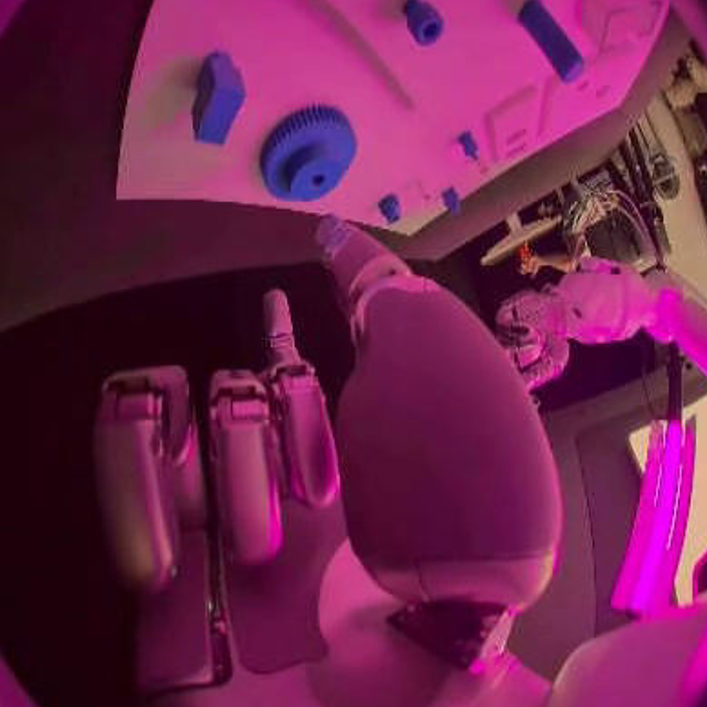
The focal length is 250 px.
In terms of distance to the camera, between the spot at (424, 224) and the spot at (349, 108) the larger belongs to the spot at (424, 224).
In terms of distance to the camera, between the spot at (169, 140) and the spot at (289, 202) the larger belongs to the spot at (289, 202).
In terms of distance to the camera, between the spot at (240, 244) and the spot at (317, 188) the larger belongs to the spot at (240, 244).
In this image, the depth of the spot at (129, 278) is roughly 12.5 cm.
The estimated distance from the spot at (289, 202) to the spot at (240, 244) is 5.2 cm.
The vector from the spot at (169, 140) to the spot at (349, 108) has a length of 9.5 cm.
